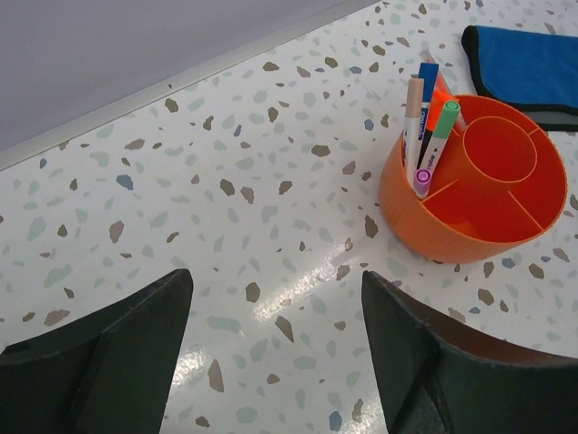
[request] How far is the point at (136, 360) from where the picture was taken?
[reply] 4 inches
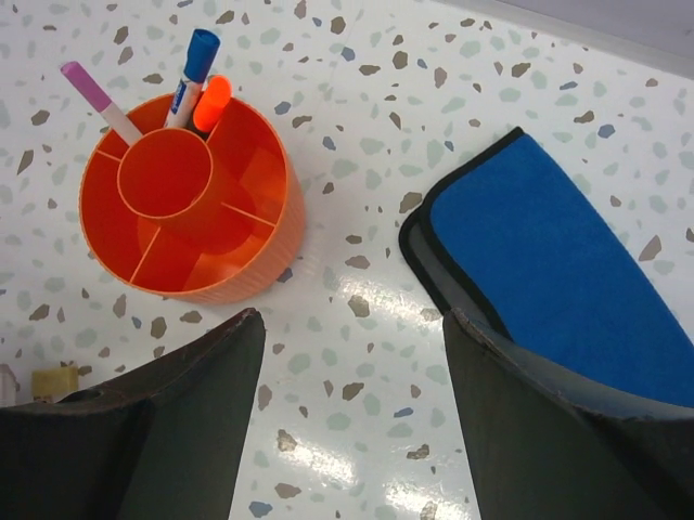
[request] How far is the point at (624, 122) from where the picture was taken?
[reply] 15 inches
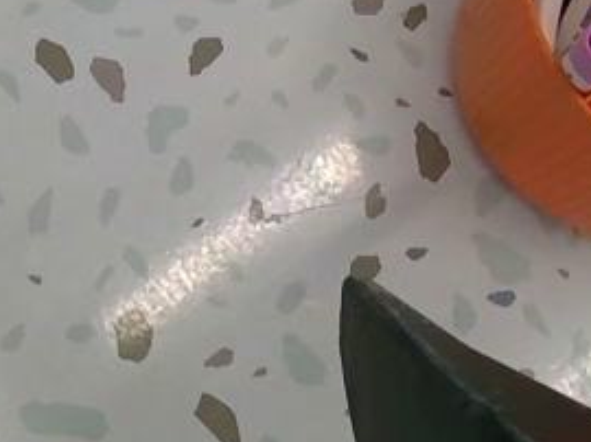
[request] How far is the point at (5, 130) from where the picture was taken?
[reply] 13 inches
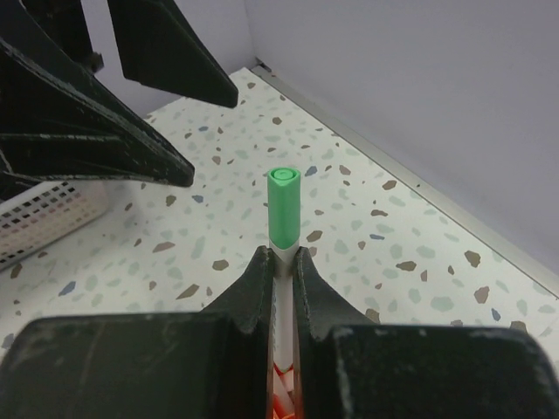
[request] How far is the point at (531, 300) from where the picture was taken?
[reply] 13 inches
